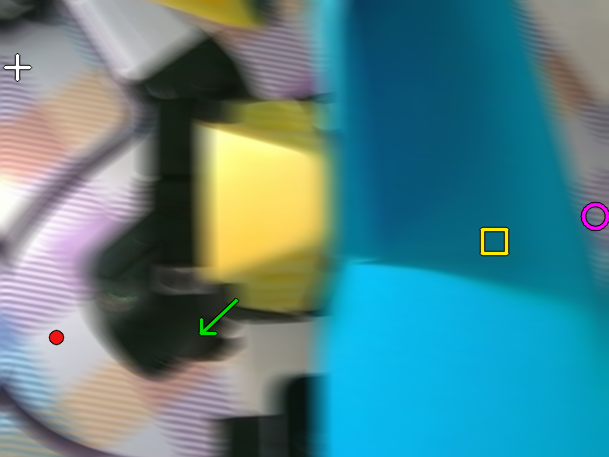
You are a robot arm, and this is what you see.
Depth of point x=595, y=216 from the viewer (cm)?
Around 68.3cm
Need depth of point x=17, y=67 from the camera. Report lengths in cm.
Around 72.8cm
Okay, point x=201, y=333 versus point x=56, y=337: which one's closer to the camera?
Point x=201, y=333
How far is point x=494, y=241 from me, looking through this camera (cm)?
Around 4.9cm
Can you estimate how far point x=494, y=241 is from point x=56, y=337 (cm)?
Around 72.5cm
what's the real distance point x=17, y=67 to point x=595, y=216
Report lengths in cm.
Around 82.9cm
